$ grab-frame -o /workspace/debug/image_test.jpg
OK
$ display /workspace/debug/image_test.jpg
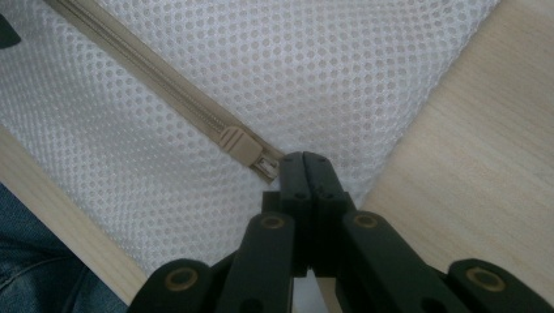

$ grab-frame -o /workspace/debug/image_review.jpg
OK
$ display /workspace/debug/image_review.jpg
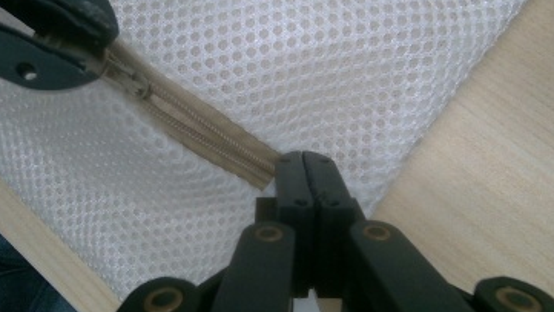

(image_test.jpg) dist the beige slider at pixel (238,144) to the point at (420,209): 7 centimetres
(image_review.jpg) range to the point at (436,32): 10 centimetres
